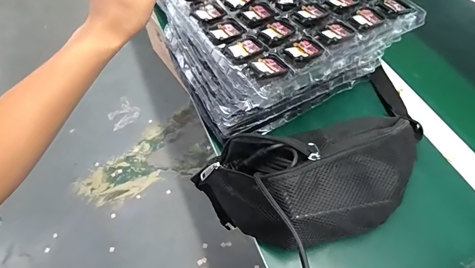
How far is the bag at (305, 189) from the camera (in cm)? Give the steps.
Endpoints: (192, 180), (416, 146)
Physical size: about 28.1 cm
Size in the image = sqrt((416 - 192)^2 + (180 - 146)^2) = 227 px
Focal length: about 310 px
Distance = focal length * physical size / size in the image = 310 * 28.1 / 227 = 38.4 cm
